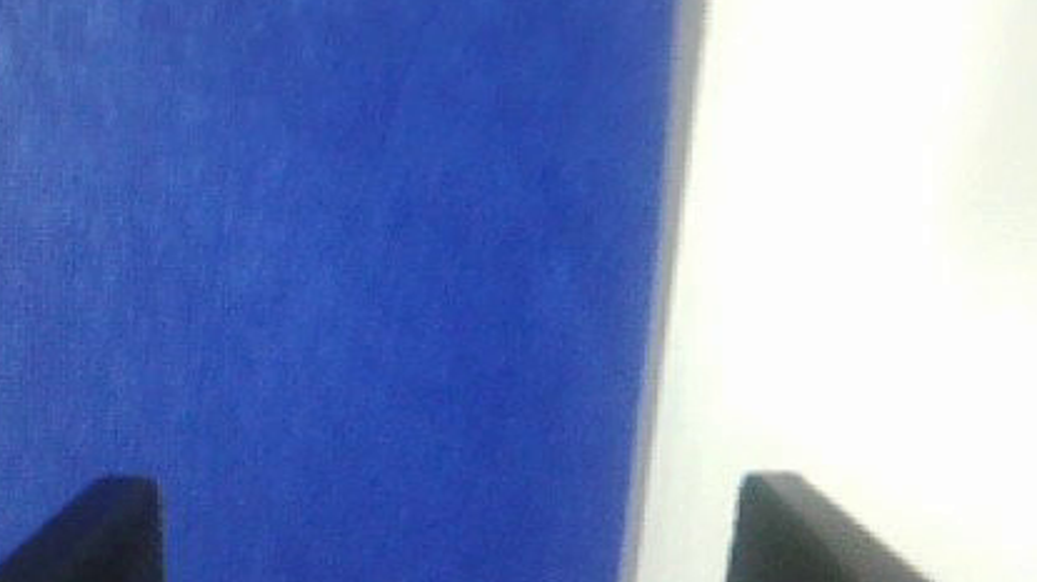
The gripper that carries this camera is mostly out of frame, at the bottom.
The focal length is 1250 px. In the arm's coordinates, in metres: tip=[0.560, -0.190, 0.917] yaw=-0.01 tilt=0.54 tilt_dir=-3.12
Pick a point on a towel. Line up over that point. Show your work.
Towel: pixel (218, 133)
Going straight down, the gripper lands at: (862, 128)
Gap right in the image ≈ -0.165 m
Gap up in the image ≈ -0.026 m
Image right, in the arm's axes = (cos(yaw), sin(yaw)) = (cos(-0.01), sin(-0.01)) = (1.000, -0.010)
Image up, in the arm's axes = (-sin(yaw), cos(yaw)) = (0.010, 1.000)
Move = gap right × image right + gap up × image up = -0.165 × (1.000, -0.010) + (-0.026) × (0.010, 1.000) = (-0.165, -0.024) m
Goal = tip + move = (0.560, -0.190) + (-0.165, -0.024) = (0.395, -0.214) m
Length of the move = √((-0.165)² + (-0.024)²) = 0.167 m
Lined up before the move (within 0.02 m)? 0.167 ≥ 0.02, so no
